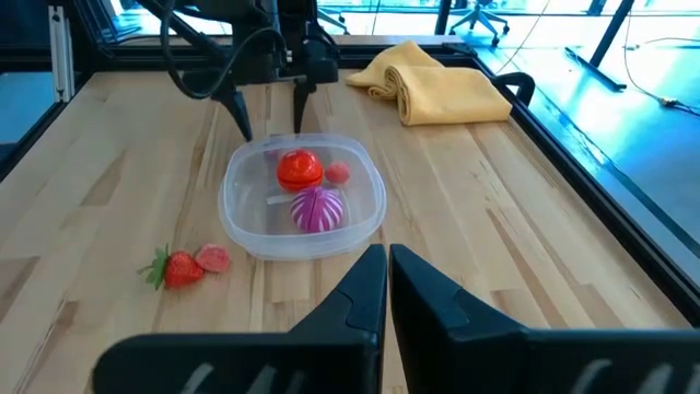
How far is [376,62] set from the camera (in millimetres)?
680

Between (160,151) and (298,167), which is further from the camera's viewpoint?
(160,151)

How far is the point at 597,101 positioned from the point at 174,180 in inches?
125.88

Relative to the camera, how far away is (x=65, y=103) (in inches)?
22.10

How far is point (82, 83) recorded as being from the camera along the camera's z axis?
607 millimetres

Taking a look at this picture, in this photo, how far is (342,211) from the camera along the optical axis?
1.388ft

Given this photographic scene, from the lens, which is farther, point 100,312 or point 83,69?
point 83,69

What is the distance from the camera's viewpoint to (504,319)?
0.208 feet

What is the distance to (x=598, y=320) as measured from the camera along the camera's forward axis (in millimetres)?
341

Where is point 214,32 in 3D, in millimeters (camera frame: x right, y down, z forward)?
(-310, -363, 770)

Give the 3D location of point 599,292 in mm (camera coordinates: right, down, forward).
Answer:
(252, 97, 364)

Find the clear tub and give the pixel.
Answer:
(304, 197)

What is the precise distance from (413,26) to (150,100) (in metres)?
3.164

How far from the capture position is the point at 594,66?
10.278 ft

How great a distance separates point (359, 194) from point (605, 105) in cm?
303.2

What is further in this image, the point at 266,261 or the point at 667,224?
the point at 667,224

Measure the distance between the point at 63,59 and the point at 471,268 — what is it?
0.693 m

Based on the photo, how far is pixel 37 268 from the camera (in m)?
0.342
